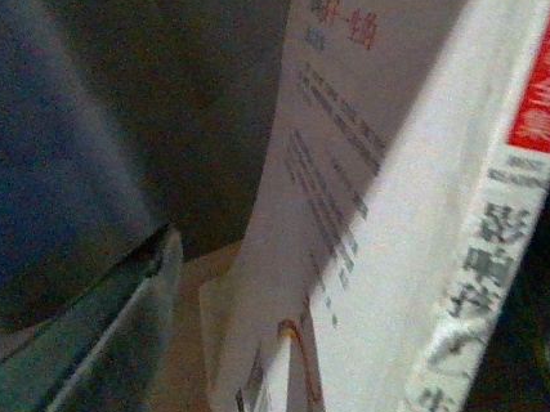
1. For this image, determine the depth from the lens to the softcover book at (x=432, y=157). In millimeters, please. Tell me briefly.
Roughly 72 millimetres from the viewpoint.
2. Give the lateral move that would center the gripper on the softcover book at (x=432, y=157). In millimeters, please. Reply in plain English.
Roughly 9 millimetres to the right for the softcover book at (x=432, y=157).
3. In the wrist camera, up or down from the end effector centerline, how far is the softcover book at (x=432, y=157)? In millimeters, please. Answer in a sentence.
It's 31 millimetres up.
